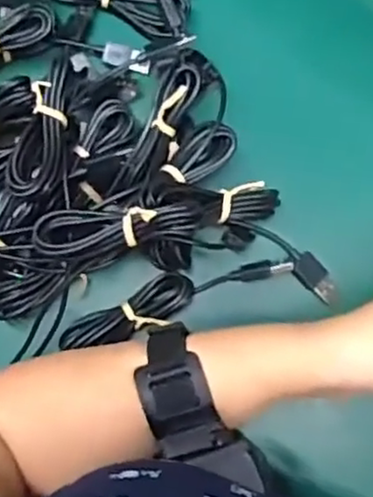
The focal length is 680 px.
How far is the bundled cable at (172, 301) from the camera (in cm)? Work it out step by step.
Edge pixels: (62, 332), (330, 283)
Real span ≈ 16.3 cm
Span in the image = √((330 - 62)² + (332 - 283)²) = 272 px
Depth = focal length × real span / span in the image = 680 × 16.3 / 272 = 40.8 cm
